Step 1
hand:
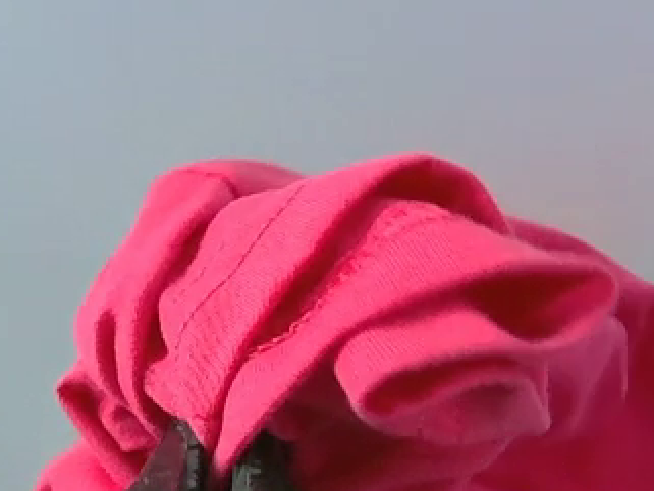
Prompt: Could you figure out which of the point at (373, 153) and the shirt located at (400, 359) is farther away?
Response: The point at (373, 153).

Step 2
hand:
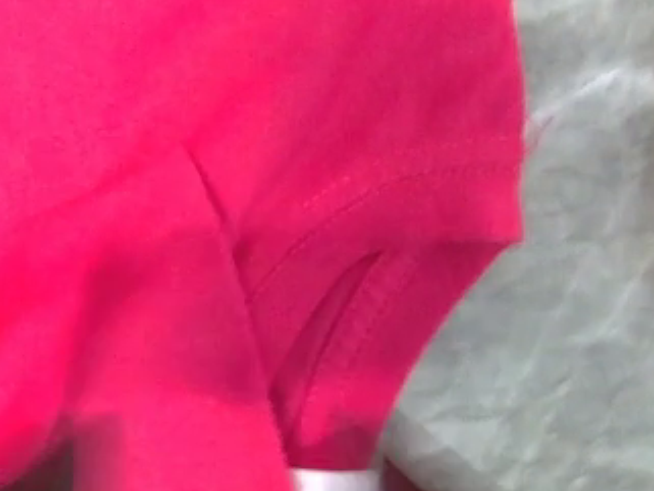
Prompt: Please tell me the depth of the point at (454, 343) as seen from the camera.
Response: 22.0 cm.

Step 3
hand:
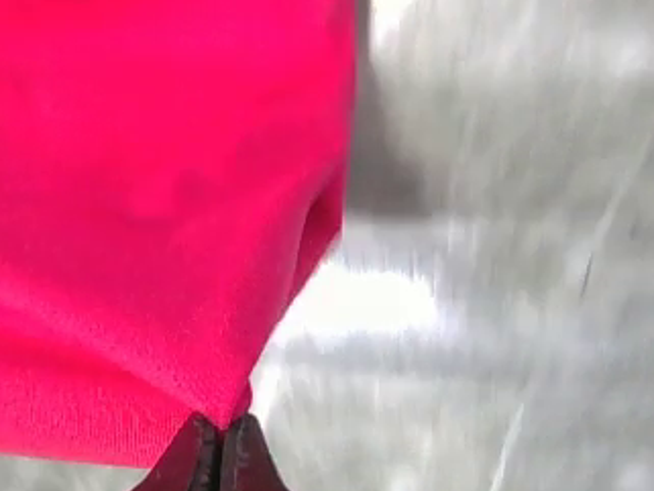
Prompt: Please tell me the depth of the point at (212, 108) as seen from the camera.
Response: 22.9 cm.

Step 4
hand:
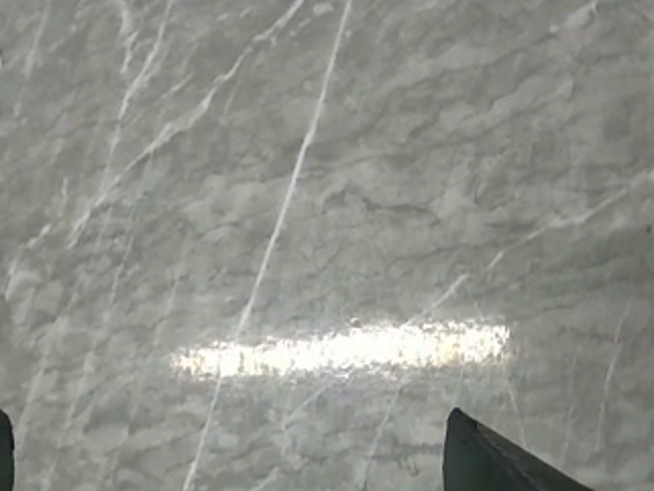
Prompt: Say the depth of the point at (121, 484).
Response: 34.7 cm.

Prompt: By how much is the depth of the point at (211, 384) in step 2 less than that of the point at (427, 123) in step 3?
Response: 3.2 cm.

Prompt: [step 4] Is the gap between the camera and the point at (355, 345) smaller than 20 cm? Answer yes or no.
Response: No.

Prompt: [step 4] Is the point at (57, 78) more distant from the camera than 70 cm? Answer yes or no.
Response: No.

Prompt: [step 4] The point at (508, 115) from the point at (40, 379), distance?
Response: 24.8 cm.

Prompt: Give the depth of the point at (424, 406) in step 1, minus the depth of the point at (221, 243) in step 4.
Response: -23.2 cm.

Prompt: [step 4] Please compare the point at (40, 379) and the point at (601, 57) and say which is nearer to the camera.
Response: The point at (601, 57).

